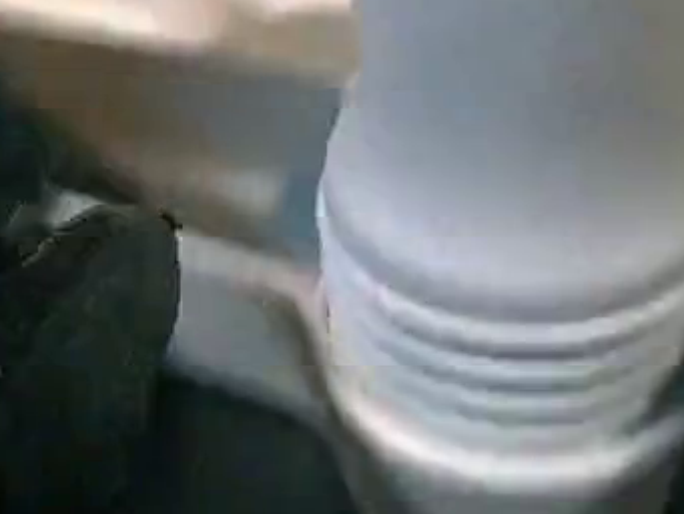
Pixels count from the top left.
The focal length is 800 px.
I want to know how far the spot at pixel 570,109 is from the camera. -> The estimated depth of the spot at pixel 570,109 from the camera is 63mm.
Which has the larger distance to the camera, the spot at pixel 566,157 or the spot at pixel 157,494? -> Of the two, the spot at pixel 566,157 and the spot at pixel 157,494, the farther is the spot at pixel 157,494.
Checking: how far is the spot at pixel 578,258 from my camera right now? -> The z-distance from the camera to the spot at pixel 578,258 is 71mm.
